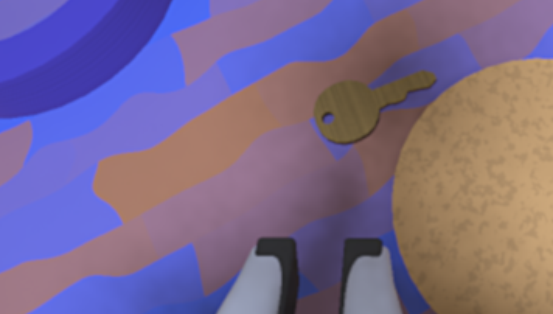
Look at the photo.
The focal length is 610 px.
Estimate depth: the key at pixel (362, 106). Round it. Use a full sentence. From where the picture was taken, the key at pixel (362, 106) is about 19 cm away.
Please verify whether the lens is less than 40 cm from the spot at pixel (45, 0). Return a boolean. true
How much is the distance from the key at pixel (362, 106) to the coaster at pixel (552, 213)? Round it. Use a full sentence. The actual distance between the key at pixel (362, 106) and the coaster at pixel (552, 213) is close to 7 cm.
